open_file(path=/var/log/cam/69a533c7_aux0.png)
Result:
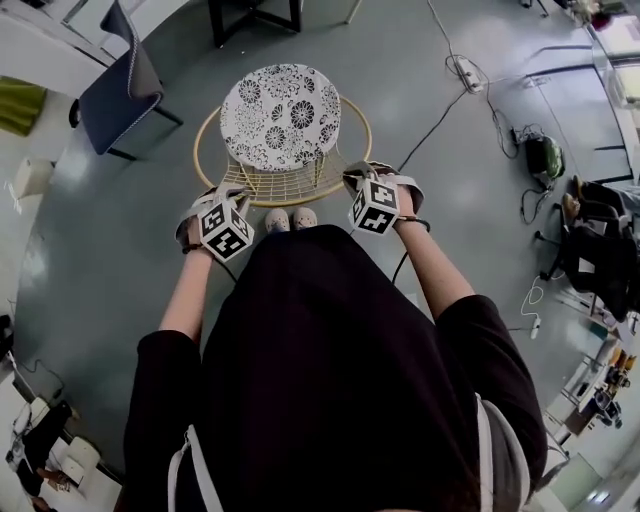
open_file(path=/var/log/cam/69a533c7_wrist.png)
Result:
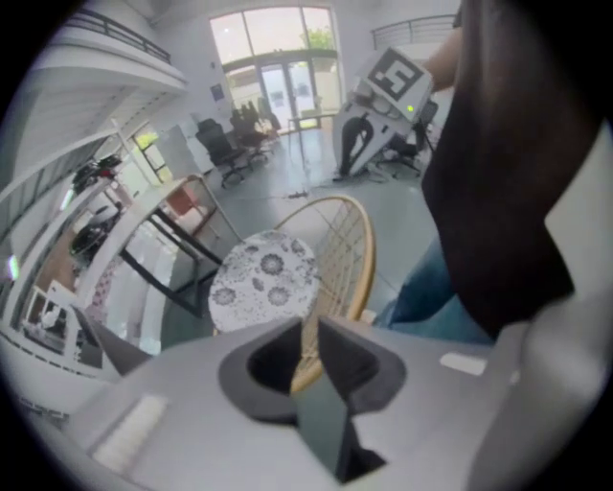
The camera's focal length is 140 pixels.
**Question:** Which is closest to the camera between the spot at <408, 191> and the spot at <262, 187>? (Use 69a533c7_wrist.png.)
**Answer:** The spot at <408, 191>.

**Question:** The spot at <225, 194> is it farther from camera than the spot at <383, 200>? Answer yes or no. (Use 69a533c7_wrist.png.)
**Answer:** Yes.

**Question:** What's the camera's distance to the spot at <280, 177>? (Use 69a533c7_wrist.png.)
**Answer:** Approx. 7 ft.

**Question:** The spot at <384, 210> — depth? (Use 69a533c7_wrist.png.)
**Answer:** Approx. 4 ft.

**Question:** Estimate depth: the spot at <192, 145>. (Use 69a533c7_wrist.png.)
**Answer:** Approx. 9 ft.

